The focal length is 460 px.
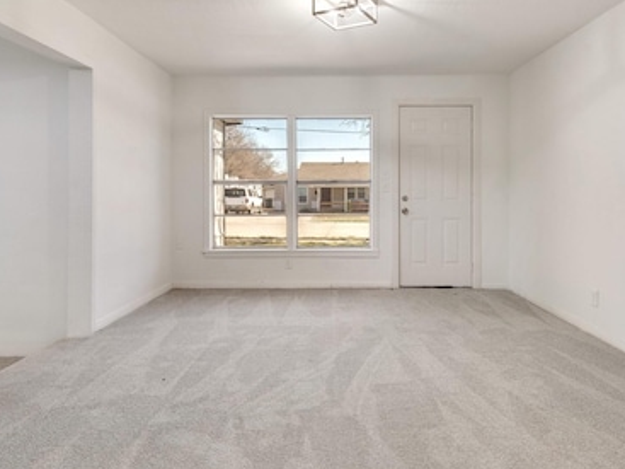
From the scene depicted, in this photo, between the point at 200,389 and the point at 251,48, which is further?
the point at 251,48

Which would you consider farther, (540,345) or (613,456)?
(540,345)

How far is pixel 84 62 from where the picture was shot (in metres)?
3.30

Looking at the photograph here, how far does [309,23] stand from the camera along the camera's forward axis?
3.34 metres

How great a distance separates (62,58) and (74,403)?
2.25 meters

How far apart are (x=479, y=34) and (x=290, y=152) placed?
7.69 ft

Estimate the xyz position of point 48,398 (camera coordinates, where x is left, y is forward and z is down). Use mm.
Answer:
(1354, 2496, 828)

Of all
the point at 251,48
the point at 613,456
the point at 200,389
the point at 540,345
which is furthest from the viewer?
the point at 251,48

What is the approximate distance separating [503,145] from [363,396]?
3618 millimetres

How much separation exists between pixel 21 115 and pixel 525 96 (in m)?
4.51

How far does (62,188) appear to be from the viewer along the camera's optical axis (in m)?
3.57

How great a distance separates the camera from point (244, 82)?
504 centimetres

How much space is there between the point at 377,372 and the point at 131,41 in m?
3.29

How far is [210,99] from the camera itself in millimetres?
5058

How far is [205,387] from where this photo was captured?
259 centimetres

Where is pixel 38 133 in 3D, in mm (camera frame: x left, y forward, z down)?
(2109, 3567, -788)

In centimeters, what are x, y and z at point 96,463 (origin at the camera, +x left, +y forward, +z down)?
(83, 189, 87)

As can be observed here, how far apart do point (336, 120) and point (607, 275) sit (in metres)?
3.05

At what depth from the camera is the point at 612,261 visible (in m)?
3.15

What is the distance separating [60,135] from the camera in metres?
3.53

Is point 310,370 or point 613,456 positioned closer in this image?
point 613,456

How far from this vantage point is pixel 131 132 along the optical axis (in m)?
4.15

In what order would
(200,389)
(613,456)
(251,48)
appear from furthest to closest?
(251,48), (200,389), (613,456)
